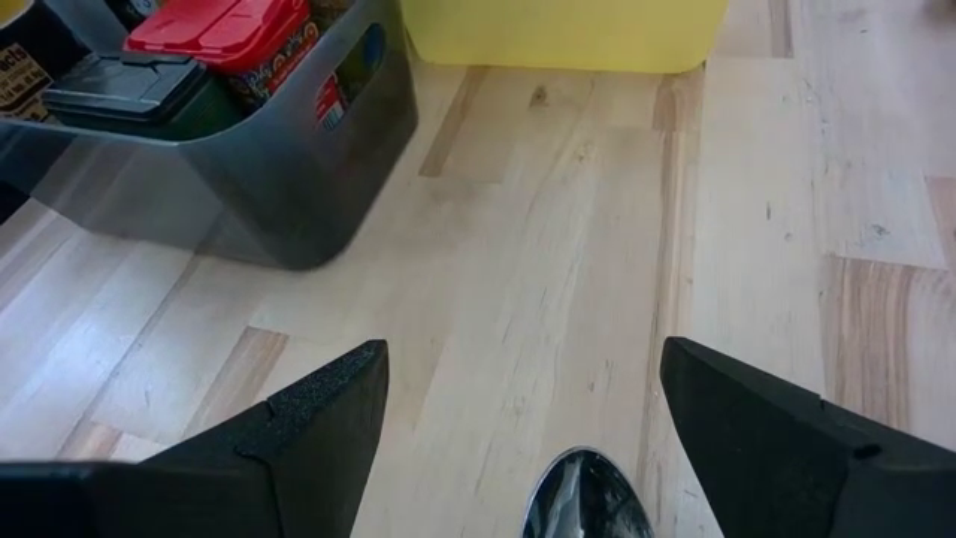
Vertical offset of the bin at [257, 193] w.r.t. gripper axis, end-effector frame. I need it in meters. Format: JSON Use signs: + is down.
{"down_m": -0.023}
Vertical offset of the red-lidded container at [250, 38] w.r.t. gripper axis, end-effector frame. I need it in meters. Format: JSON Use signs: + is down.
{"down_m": -0.076}
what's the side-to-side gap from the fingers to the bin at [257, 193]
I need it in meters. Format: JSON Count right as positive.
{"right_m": -0.094}
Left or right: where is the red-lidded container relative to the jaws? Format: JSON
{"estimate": "left"}
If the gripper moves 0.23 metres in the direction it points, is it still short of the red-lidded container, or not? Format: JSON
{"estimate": false}
